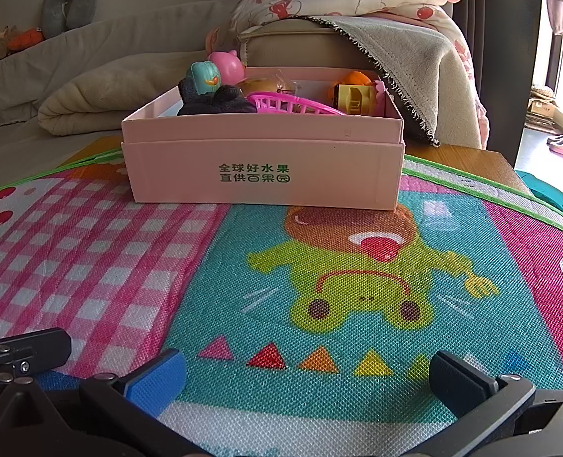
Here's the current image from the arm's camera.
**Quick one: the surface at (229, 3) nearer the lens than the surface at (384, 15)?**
no

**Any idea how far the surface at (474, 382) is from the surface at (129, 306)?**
16.9 cm

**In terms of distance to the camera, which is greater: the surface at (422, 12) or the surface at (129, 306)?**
the surface at (422, 12)

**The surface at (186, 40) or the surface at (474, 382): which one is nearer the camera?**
the surface at (474, 382)

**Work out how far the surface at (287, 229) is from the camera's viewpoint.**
23.8 cm

